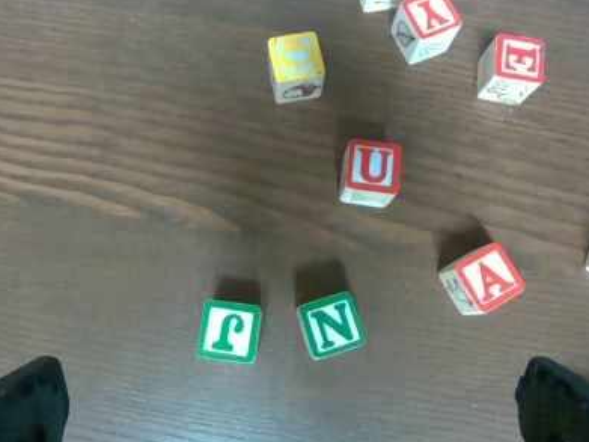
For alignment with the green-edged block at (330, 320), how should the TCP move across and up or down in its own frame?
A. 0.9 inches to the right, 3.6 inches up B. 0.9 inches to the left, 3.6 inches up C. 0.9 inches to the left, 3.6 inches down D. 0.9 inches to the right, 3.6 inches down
D. 0.9 inches to the right, 3.6 inches down
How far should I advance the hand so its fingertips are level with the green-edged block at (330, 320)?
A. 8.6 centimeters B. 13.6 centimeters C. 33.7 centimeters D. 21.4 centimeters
B. 13.6 centimeters
